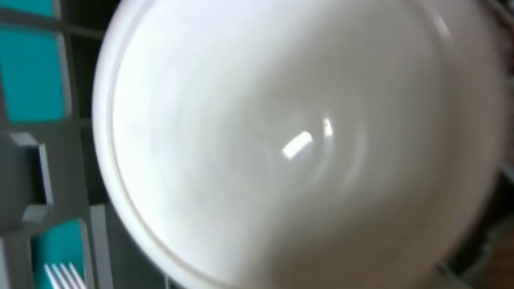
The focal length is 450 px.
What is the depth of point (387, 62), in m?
0.091
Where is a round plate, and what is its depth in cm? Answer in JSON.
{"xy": [301, 88], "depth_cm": 9.6}
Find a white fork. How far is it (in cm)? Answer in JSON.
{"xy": [67, 284], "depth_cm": 24.9}
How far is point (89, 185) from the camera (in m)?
0.165
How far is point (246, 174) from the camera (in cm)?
10.3
